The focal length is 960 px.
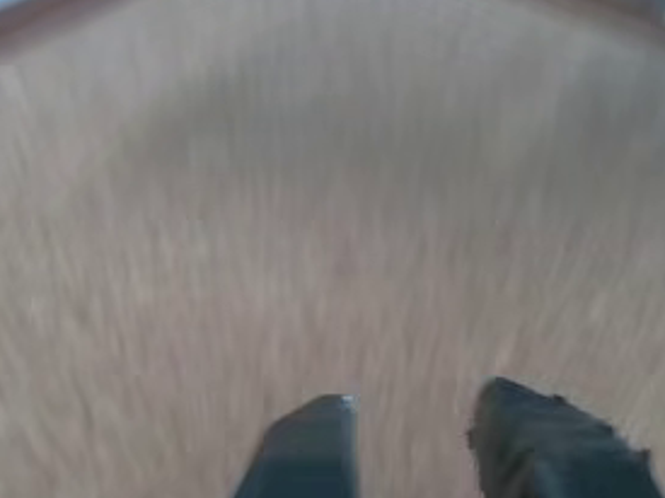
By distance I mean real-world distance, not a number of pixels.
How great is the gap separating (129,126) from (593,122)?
4.38 inches

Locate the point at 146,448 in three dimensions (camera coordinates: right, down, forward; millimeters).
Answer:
(-28, 30, 141)

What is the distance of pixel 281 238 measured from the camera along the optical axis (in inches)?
7.29

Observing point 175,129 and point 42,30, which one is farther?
point 42,30

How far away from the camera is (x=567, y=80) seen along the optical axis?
0.832 ft

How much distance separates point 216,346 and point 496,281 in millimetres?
56

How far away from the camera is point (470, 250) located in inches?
7.44

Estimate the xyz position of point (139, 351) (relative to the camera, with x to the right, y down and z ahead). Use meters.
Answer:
(-0.032, 0.017, 0.156)

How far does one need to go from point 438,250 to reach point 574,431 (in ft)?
0.353

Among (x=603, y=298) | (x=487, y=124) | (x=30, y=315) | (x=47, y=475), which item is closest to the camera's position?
(x=47, y=475)

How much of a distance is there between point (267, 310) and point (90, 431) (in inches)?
1.56

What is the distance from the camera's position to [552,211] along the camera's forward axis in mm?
203

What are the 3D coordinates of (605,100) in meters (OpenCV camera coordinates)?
(0.070, -0.038, 0.248)

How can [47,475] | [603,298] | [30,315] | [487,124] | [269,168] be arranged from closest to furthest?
[47,475] → [30,315] → [603,298] → [269,168] → [487,124]

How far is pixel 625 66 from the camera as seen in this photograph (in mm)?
266

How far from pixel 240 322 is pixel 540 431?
0.294 feet

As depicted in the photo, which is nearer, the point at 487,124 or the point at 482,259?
the point at 482,259

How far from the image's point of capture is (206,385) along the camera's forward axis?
0.152 m

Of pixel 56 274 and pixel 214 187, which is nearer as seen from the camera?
pixel 56 274

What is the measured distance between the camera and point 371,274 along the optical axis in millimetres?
180

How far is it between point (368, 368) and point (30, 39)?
0.423ft

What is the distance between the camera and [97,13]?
0.821ft

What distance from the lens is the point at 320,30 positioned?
25.8 centimetres
